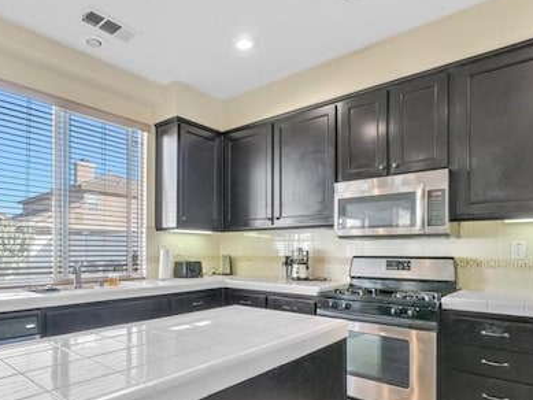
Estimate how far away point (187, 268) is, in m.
3.780
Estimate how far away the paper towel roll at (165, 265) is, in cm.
363.7
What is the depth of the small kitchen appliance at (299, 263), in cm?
348.2
